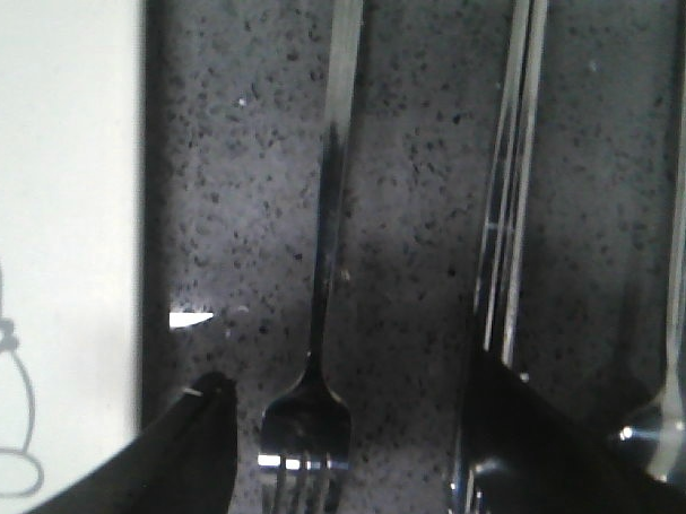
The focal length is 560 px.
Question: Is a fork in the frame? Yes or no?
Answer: yes

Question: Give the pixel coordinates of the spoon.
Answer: (678, 340)

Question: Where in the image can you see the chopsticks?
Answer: (509, 226)

